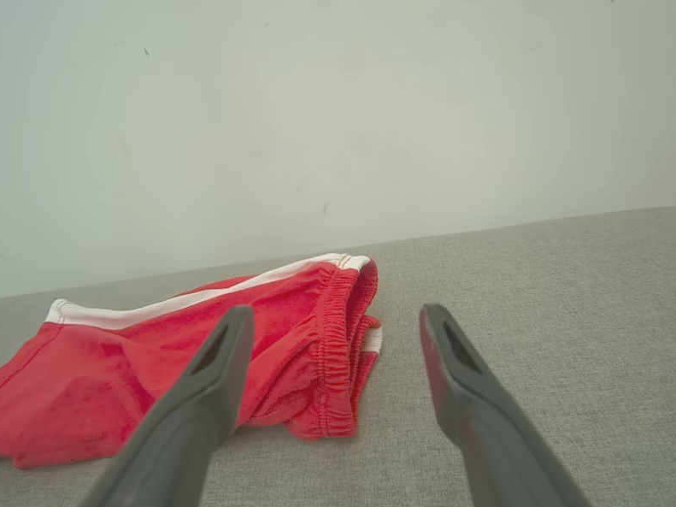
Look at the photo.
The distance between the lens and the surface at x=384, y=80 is 0.535 meters.
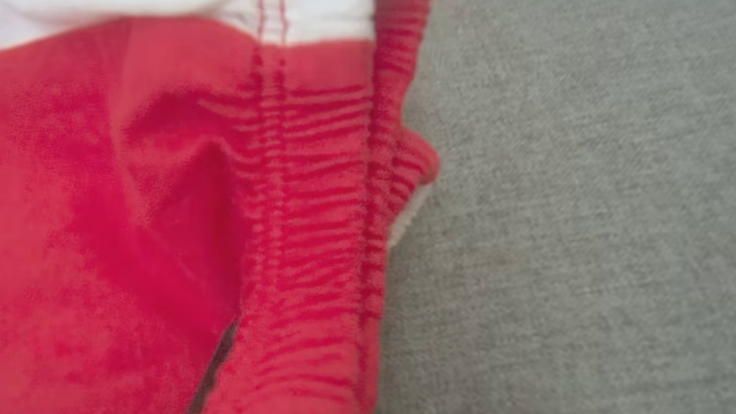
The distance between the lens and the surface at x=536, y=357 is 0.090 meters.
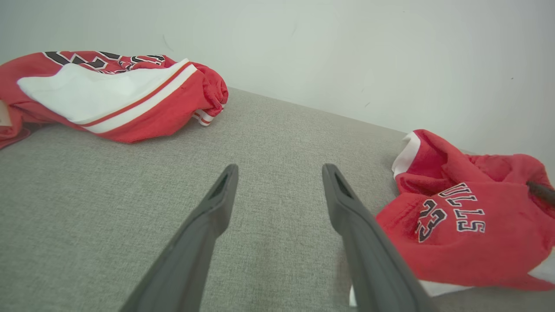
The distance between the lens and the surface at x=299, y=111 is 0.392 meters.
